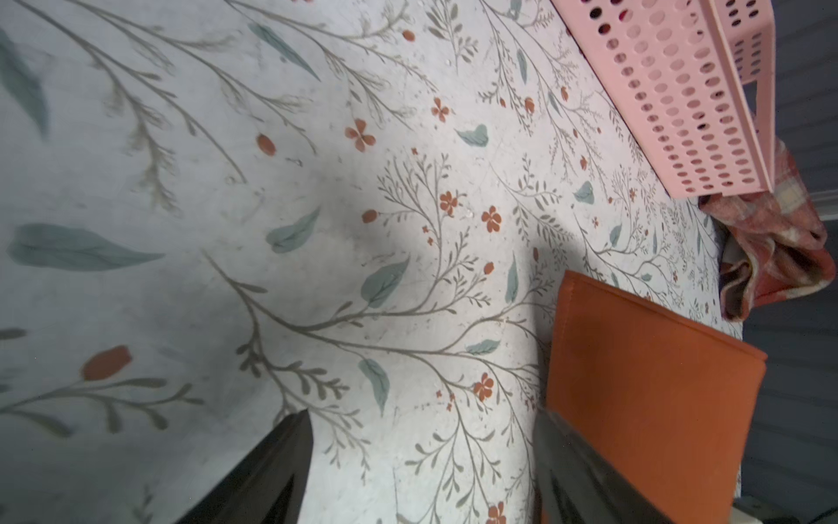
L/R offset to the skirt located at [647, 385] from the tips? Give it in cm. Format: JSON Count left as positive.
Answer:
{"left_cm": -12}
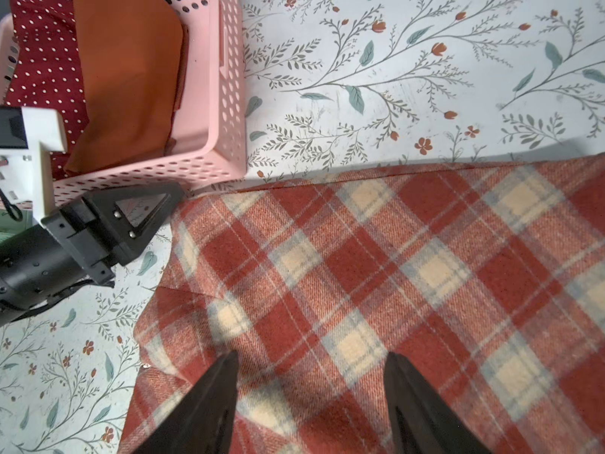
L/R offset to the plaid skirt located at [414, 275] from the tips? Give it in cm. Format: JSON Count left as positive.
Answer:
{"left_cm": -10}
